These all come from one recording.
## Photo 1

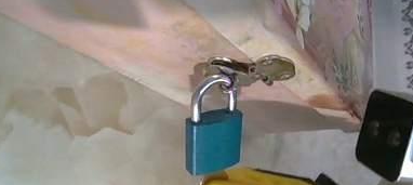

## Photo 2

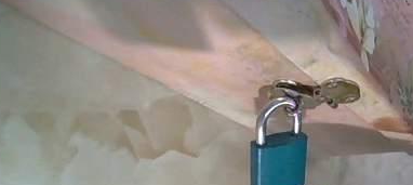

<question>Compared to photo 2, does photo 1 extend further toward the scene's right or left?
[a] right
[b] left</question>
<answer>a</answer>
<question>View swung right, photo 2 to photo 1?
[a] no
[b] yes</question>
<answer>b</answer>
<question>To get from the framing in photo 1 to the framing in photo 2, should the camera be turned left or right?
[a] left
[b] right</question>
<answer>a</answer>
